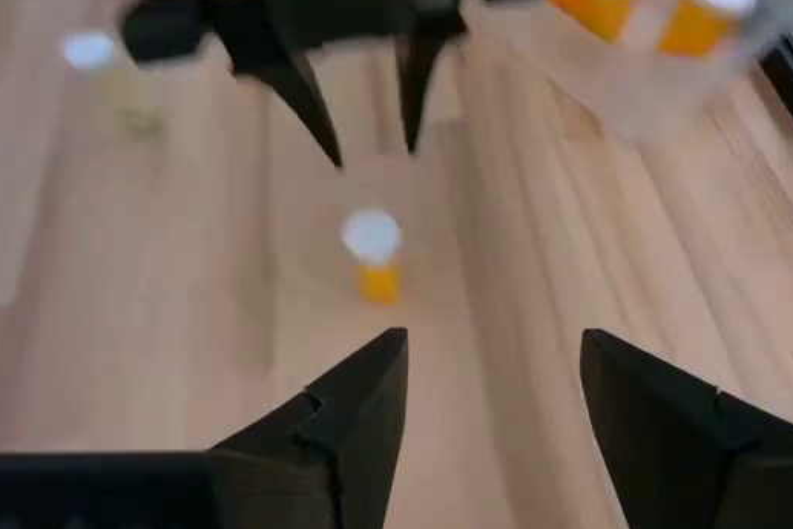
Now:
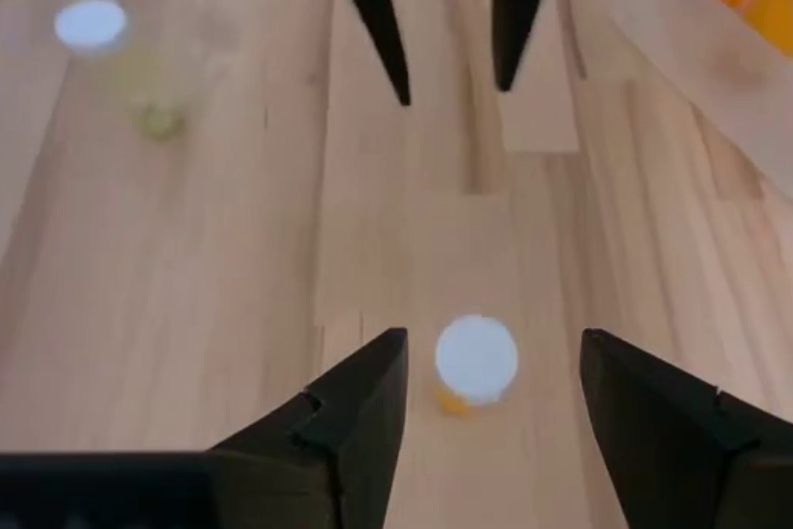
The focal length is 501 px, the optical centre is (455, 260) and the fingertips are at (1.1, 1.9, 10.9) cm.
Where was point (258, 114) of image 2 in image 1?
[217, 117]
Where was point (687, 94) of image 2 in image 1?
[544, 71]
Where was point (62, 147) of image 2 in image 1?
[67, 150]
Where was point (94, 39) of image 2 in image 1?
[94, 58]
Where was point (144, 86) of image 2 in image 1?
[129, 96]
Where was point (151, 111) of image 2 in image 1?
[134, 114]
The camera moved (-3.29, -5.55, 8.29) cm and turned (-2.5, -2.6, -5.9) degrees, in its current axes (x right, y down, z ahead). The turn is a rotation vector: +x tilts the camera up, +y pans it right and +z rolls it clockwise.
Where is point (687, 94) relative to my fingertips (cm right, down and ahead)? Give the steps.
Match in image 1: (544, 71)
Lens distortion: small
Without the rotation = (544, 71) rotated by (2.5, 2.6, 5.9) degrees = (590, 55)
Shift in x = 590 - 687 = -97 px
Pixels from centre = 590 - 455 = 135 px
Depth = (focal length * move right - pixels from centre * move ahead) / shift = (501 * (-3.29) - 135 * 8.29) / (-97) = (-1648.29 - 1119.15) / (-97) = -2767.44 / (-97) = 28.5 cm
Right of the camera: about 13.4 cm
Down from the camera: about -9.6 cm
From the fingertips = (right, down, depth) - fingertips = (13.4, -9.6, 28.5) - (1.1, 1.9, 10.9) = (12.3, -11.5, 17.6) cm
Would closing now pinch that exact spot? no
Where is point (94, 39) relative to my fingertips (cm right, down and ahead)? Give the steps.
Match in image 1: (94, 58)
Lens distortion: small
Without the rotation = (94, 58) rotated by (2.5, 2.6, 5.9) degrees = (144, 4)
Shift in x = 144 - 94 = 50 px
Pixels from centre = 144 - 455 = -311 px
Depth = (focal length * move right - pixels from centre * move ahead) / shift = (501 * (-3.29) - (-311) * 8.29) / 50 = (-1648.29 - (-2578.19)) / 50 = 929.9 / 50 = 18.6 cm
Right of the camera: about -13.6 cm
Down from the camera: about -8.4 cm
From the fingertips = (right, down, depth) - fingertips = (-13.6, -8.4, 18.6) - (1.1, 1.9, 10.9) = (-14.7, -10.3, 7.7) cm
Would closing now pinch that exact spot? no
